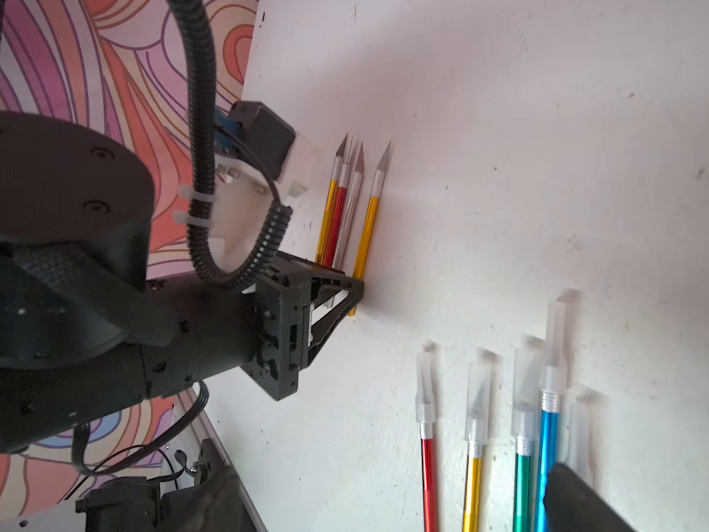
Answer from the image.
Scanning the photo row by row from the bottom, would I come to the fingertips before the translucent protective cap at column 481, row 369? Yes.
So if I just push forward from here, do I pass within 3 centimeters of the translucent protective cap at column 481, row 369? No.
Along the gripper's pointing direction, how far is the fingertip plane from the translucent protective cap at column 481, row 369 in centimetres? 9.5 centimeters.
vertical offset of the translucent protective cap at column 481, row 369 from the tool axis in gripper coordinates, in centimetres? Down by 4.1 centimeters.
